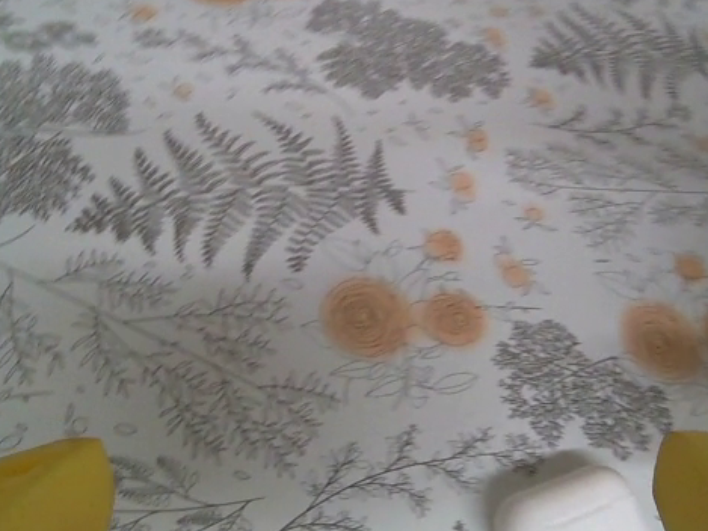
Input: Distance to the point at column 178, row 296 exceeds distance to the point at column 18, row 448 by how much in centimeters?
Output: 3.9 cm
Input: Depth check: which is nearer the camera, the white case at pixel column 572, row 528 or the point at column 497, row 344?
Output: the white case at pixel column 572, row 528
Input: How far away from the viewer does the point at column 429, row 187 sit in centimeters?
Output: 31.0 cm
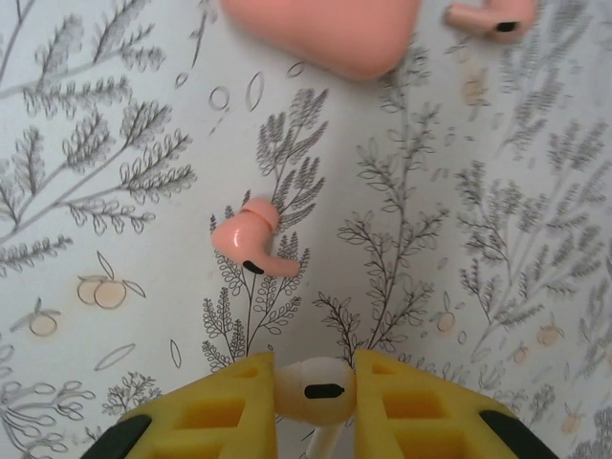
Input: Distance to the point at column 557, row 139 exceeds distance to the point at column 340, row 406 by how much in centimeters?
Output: 7.8 cm
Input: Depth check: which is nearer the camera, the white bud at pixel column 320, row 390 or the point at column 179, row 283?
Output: the white bud at pixel column 320, row 390
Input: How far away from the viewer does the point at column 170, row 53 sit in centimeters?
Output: 10.6 cm
